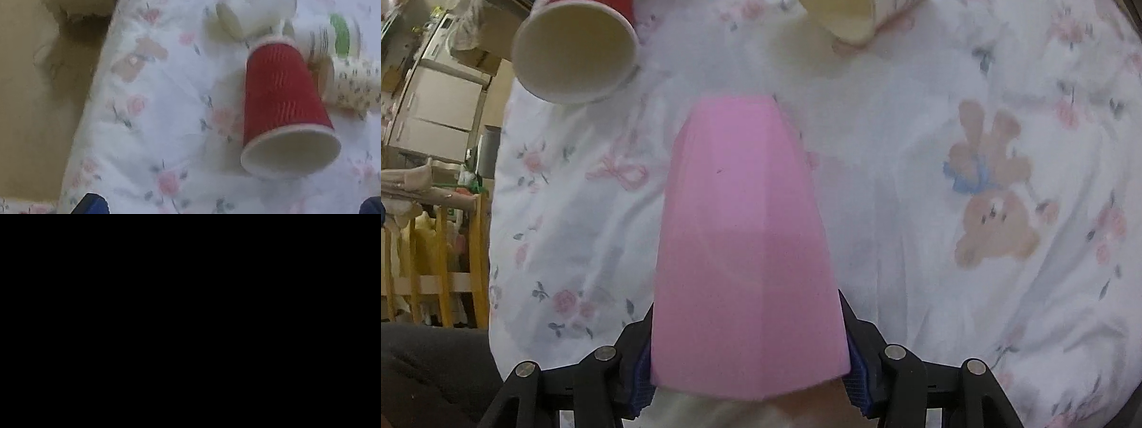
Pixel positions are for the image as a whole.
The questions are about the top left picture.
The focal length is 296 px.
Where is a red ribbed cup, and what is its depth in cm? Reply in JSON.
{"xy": [281, 103], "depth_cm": 23.6}
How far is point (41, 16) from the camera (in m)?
0.927
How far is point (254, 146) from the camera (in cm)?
23.4
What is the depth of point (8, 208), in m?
0.451
